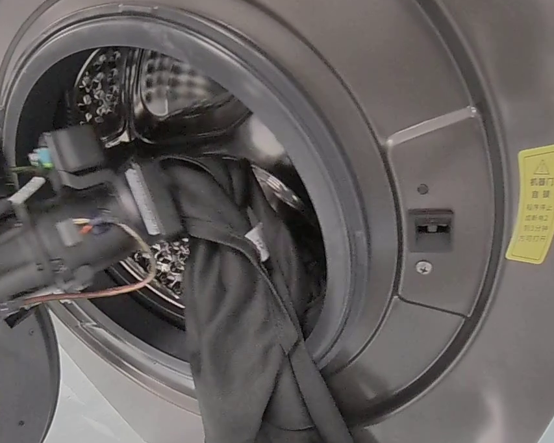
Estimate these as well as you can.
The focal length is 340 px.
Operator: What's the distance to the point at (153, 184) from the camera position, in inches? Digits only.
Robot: 7.8
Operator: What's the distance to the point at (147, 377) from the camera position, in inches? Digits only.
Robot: 14.4
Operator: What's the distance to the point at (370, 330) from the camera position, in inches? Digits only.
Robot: 8.2
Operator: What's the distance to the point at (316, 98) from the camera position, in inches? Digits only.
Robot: 6.2
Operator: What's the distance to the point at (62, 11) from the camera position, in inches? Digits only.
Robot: 6.5
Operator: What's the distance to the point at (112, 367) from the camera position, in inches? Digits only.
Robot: 14.8
